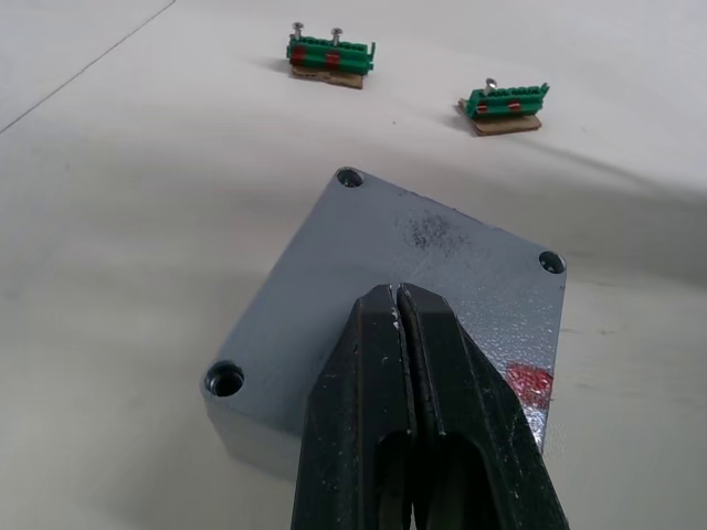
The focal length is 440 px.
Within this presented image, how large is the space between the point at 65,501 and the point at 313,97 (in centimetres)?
20.8

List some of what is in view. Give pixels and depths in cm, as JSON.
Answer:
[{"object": "lid", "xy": [431, 250], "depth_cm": 11.9}]

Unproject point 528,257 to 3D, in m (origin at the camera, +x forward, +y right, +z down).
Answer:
(0.122, 0.049, -0.002)

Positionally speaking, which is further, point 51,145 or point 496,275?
point 51,145

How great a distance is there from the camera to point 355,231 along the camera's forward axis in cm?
12.0

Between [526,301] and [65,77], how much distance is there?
243mm

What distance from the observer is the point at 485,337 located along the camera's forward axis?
0.106 metres

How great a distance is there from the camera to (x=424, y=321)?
0.262ft

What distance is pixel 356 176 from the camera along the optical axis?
13.2cm

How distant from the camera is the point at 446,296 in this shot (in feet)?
0.366

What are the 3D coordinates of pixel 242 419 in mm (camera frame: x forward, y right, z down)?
(92, -24, 33)

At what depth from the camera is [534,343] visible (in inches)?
4.20

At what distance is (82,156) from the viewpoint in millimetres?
192

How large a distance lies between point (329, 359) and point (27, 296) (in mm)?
135

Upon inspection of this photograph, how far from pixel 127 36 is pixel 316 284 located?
0.230 metres

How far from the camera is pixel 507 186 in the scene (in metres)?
0.227

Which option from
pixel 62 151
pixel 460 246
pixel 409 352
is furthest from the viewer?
pixel 62 151

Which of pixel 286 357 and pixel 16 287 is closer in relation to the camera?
pixel 286 357
